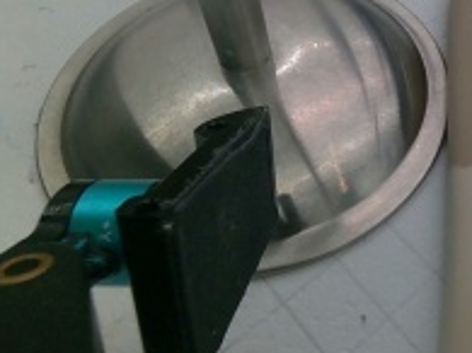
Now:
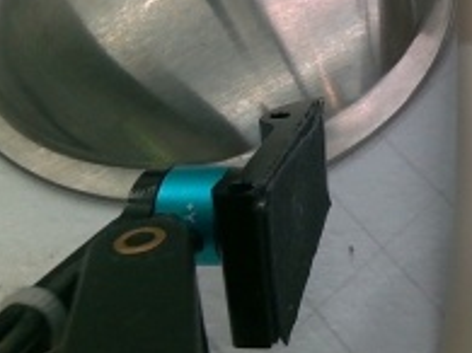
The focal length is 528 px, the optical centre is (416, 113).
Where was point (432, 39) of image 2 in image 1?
[430, 144]
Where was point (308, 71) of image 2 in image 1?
[325, 169]
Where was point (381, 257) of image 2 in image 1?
[387, 324]
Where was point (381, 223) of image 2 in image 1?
[387, 296]
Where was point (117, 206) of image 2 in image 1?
hidden
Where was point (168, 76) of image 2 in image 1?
hidden
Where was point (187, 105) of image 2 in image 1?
hidden
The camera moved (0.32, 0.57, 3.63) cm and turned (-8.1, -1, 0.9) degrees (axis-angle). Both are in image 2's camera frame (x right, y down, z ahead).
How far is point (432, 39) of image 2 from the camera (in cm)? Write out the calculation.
In image 1: (430, 144)
Lens distortion: small
Without the rotation = (430, 144) rotated by (8.1, 1, -0.9) degrees = (439, 69)
Parallax in y = 69 − 39 = 30 px
Pixels from centre = 69 − 113 = -44 px
Depth = (focal length × move down − pixels from centre × move ahead) ÷ parallax = (528 × 0.57 − (-44) × 3.63) ÷ 30 = (300.96 − (-159.72)) ÷ 30 = 460.68 ÷ 30 = 15.4 cm
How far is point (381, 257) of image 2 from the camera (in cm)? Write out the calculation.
In image 1: (387, 324)
Lens distortion: small
Without the rotation = (387, 324) rotated by (8.1, 1, -0.9) degrees = (400, 242)
Parallax in x = 400 − 381 = 19 px
Pixels from centre = 400 − 416 = -16 px
Depth = (focal length × move right − pixels from centre × move ahead) ÷ parallax = (528 × 0.32 − (-16) × 3.63) ÷ 19 = (168.96 − (-58.08)) ÷ 19 = 227.04 ÷ 19 = 11.9 cm
